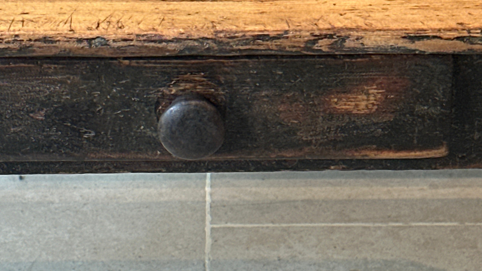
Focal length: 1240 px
Tell me the distance from the viewpoint to the surface at column 306, row 55. (in centimeters) Use a full sentence. Relative to the camera, the surface at column 306, row 55 sits at a depth of 82.6 cm.
Estimate depth: the round wooden drawer knob at column 191, row 128. (in centimeters) Use a full sentence. The round wooden drawer knob at column 191, row 128 sits 82.5 cm from the camera.
What distance separates the surface at column 167, row 90 from the camera? (in centimeters) Use a full sentence. The camera's distance to the surface at column 167, row 90 comes out to 84.0 cm.
